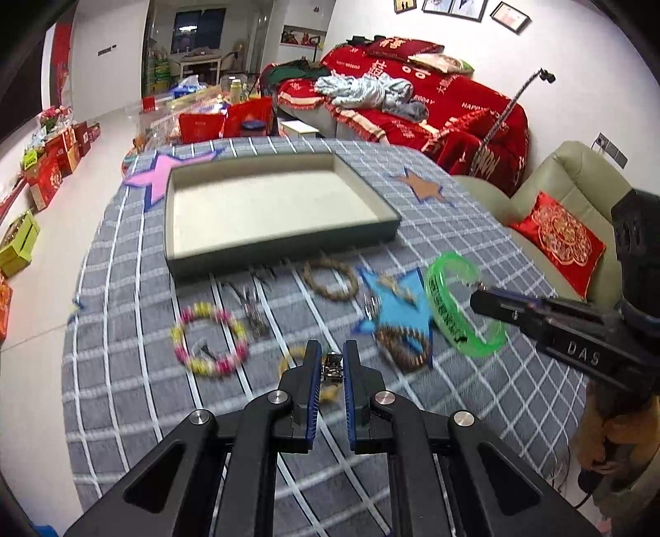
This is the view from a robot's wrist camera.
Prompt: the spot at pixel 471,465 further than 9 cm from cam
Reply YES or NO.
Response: NO

